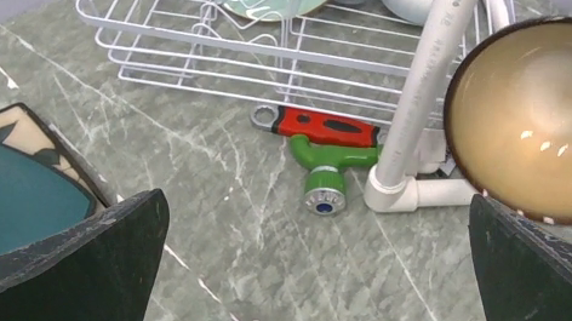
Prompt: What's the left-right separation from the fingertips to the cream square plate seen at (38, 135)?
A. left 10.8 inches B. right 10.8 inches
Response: A

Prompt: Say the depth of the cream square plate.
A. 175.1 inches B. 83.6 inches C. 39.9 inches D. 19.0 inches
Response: D

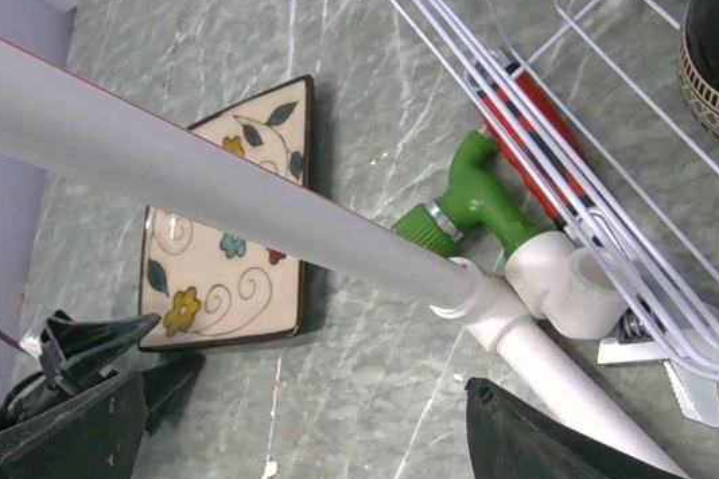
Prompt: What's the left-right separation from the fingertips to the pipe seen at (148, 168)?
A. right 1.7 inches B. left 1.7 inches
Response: B

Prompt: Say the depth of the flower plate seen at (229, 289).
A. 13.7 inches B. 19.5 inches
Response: B

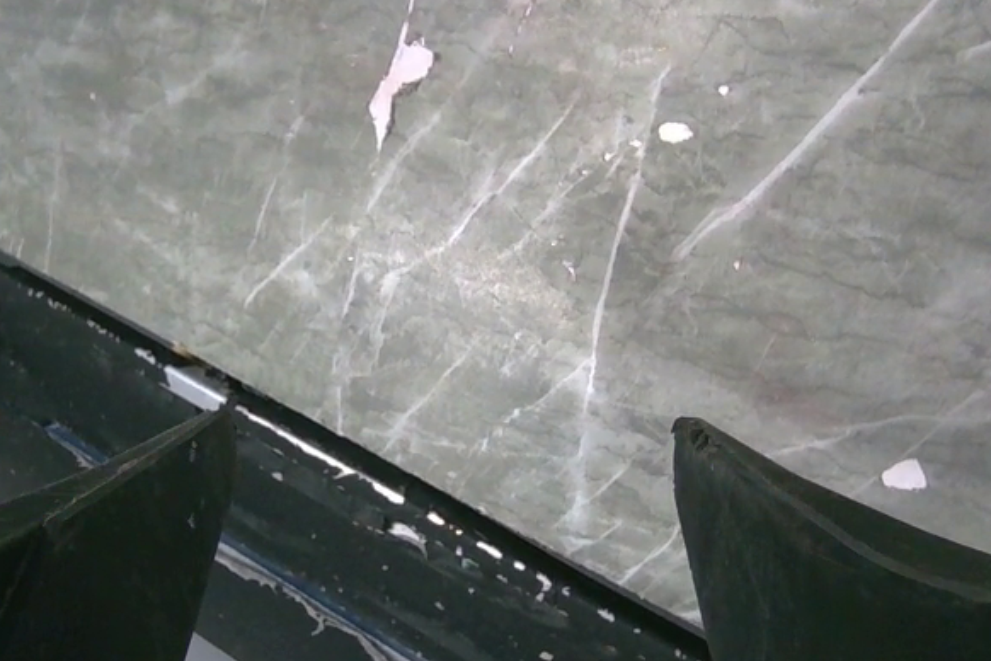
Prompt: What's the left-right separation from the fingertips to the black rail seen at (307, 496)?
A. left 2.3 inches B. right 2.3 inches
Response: A

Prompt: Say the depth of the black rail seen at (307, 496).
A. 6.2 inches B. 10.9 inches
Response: B

